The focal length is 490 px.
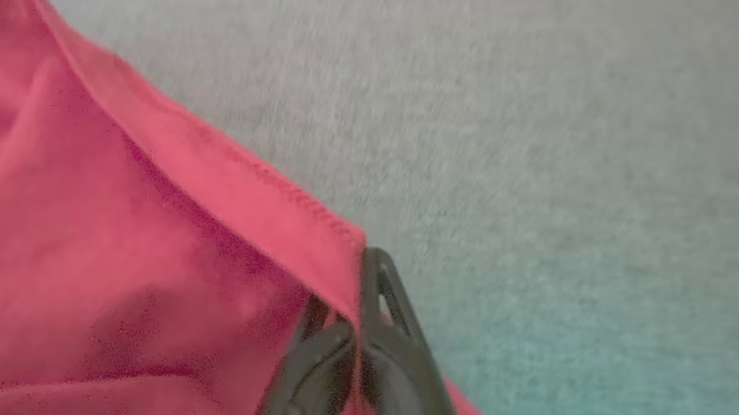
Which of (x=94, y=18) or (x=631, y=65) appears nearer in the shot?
(x=631, y=65)

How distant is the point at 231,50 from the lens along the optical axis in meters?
0.175

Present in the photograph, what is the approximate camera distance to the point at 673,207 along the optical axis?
0.127 m

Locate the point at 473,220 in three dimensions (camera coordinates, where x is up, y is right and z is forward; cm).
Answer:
(-0.4, 2.7, 12.8)

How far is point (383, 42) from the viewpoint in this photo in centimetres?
17.1

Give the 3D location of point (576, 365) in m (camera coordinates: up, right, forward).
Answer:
(-0.035, 0.045, 0.107)

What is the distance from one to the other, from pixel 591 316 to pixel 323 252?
0.063 m

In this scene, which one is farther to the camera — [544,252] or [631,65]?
[631,65]

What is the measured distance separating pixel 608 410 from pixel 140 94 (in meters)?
0.139

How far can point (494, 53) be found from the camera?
0.164 metres

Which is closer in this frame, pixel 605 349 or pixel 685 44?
pixel 605 349

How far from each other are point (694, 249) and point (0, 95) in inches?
7.63

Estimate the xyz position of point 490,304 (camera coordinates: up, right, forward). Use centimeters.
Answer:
(-2.3, 2.8, 11.6)

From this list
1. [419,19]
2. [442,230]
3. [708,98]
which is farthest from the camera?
[419,19]

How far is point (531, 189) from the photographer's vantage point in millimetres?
132

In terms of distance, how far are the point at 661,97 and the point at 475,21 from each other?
0.213 feet

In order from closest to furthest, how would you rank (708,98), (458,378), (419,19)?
1. (458,378)
2. (708,98)
3. (419,19)

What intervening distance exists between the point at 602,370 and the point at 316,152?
9.2 cm

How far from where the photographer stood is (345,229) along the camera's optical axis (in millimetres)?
113

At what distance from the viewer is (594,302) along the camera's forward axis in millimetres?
115

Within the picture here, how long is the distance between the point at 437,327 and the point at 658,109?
95mm

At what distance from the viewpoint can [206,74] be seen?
0.550ft

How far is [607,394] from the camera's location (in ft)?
0.340
